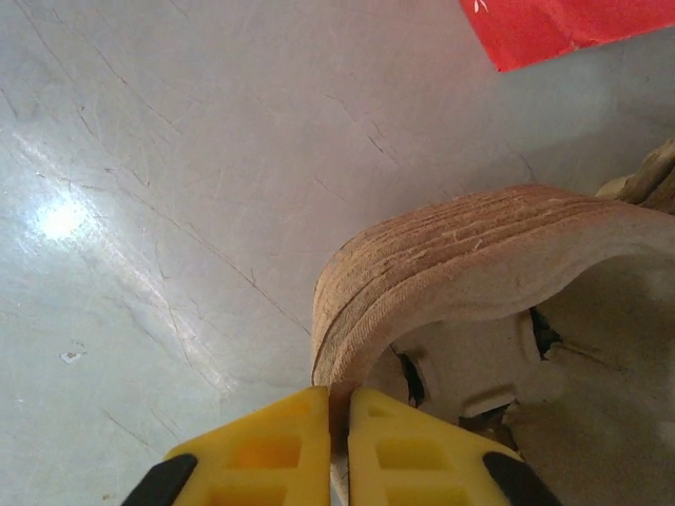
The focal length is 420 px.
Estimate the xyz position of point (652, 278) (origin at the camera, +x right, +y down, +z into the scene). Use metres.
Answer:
(0.079, 0.006, 0.101)

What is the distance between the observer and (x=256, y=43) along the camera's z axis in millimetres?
159

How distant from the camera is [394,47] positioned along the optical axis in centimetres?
16.2

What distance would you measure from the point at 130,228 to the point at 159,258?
18mm

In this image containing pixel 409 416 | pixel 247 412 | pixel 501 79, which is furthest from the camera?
pixel 247 412

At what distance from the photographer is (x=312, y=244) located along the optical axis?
7.14 inches

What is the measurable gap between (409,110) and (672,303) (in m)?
0.111

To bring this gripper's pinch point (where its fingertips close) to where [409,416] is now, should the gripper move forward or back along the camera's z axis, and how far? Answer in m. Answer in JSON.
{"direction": "back", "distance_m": 0.017}

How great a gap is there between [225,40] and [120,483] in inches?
8.56

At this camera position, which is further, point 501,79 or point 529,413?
point 501,79

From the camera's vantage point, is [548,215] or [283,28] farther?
[283,28]

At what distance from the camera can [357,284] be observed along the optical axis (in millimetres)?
103

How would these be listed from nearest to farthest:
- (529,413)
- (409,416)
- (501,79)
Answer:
(409,416), (529,413), (501,79)

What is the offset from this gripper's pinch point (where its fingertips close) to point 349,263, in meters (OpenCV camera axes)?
(0.004, -0.033, 0.030)

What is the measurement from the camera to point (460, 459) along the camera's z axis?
6.2 cm

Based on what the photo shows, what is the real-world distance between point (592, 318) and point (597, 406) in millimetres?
29

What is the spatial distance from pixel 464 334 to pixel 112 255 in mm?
148

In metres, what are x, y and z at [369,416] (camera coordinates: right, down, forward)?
(0.007, 0.030, 0.076)

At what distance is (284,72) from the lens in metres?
0.162

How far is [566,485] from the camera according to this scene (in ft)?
0.405

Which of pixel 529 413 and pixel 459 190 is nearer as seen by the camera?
pixel 529 413

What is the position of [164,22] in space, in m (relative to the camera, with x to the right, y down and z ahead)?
(-0.064, -0.088, 0.156)

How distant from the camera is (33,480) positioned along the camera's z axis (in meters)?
0.208

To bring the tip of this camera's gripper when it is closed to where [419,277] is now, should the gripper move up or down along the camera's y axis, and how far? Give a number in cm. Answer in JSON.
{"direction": "up", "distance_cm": 3.0}

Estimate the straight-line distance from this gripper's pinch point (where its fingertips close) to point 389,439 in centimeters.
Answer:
2.5

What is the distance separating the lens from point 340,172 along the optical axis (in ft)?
0.570

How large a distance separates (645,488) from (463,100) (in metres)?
0.143
